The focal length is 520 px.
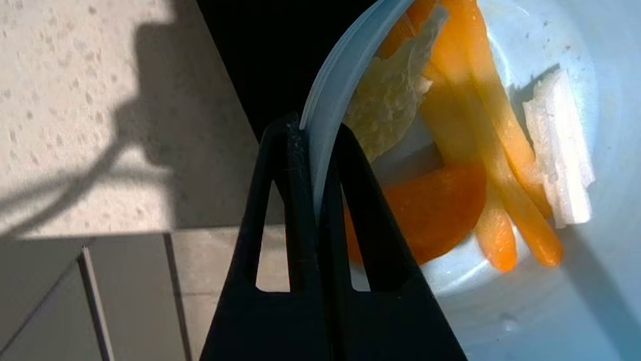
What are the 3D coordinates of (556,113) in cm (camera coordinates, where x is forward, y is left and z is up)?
(14.7, -6.3, 1.8)

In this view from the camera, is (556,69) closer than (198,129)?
Yes

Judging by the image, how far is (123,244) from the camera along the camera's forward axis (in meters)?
0.837

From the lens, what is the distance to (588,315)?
0.153 metres

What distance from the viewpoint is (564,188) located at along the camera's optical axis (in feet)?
0.492

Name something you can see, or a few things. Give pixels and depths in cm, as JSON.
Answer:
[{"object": "scraps", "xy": [469, 135], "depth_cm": 14.2}]

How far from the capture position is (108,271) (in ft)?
2.501

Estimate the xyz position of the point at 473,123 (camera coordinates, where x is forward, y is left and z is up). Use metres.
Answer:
(0.141, -0.039, 0.015)

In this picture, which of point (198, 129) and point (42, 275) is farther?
point (42, 275)

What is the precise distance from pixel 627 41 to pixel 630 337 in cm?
7.7

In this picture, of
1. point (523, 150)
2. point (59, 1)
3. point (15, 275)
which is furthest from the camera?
point (15, 275)

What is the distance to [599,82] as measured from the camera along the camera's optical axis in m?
0.155

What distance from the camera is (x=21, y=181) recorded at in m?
0.215

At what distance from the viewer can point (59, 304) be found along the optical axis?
61.2cm

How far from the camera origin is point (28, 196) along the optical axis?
0.713 ft

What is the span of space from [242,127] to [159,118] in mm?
35

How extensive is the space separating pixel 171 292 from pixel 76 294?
44.3 centimetres

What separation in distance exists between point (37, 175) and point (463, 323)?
7.07 inches
